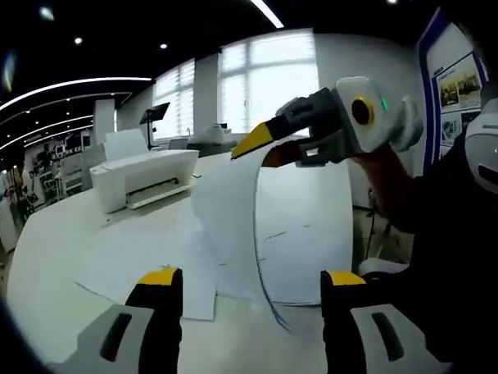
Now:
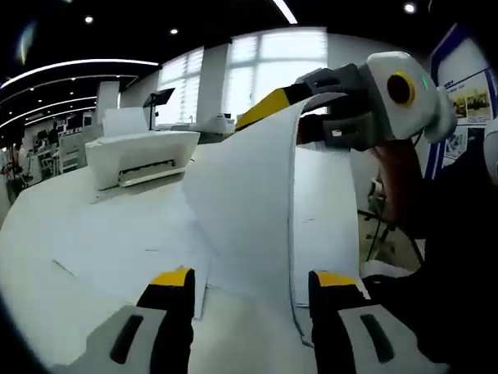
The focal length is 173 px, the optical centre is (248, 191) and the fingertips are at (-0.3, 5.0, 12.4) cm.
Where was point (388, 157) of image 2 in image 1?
[367, 163]
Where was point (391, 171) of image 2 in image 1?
[372, 175]
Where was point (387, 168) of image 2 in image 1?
[368, 173]
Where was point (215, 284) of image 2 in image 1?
[224, 291]
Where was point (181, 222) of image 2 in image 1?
[190, 237]
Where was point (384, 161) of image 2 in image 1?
[364, 167]
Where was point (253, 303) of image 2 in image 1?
[257, 306]
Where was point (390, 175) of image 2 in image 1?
[372, 178]
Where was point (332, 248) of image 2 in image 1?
[326, 250]
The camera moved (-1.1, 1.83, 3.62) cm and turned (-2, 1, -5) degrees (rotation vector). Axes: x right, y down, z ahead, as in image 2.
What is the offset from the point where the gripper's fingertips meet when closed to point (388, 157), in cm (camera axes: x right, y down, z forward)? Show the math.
In image 1: (367, 163)
Lens distortion: too large to triangulate
Depth by eye ≈ 15.4 cm
Right of the camera ≈ 16.9 cm
Down from the camera ≈ -4.2 cm
From the fingertips = (right, down, depth) − fingertips = (16.9, -4.2, 15.4) − (-0.3, 5.0, 12.4) = (17.2, -9.2, 3.0) cm
Would the fingertips close on that exact spot? no
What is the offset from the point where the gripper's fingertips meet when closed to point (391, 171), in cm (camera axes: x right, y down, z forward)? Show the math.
In image 1: (372, 175)
Lens distortion: too large to triangulate
Depth by eye ≈ 17.9 cm
Right of the camera ≈ 20.0 cm
Down from the camera ≈ -2.8 cm
From the fingertips = (right, down, depth) − fingertips = (20.0, -2.8, 17.9) − (-0.3, 5.0, 12.4) = (20.3, -7.8, 5.5) cm
Would the fingertips close on that exact spot? no
